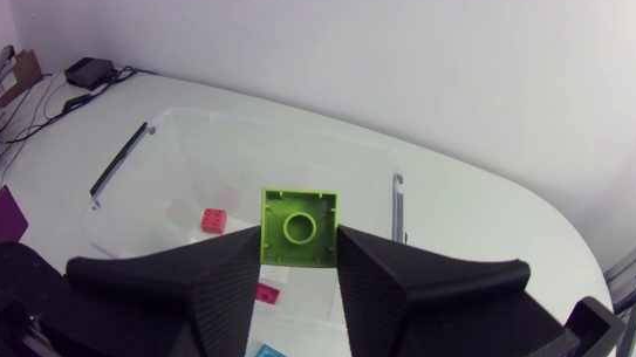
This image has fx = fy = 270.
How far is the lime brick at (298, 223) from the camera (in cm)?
10.7
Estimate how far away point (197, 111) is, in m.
0.29
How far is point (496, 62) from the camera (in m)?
0.36
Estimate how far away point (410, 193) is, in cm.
45.0
